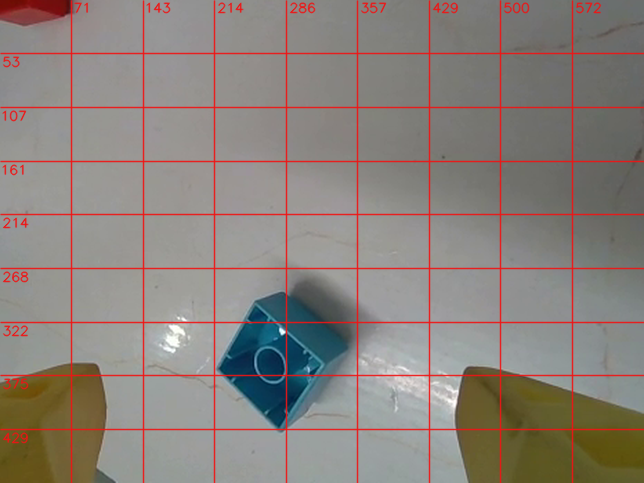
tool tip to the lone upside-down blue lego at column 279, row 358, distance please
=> around 9.5 centimetres
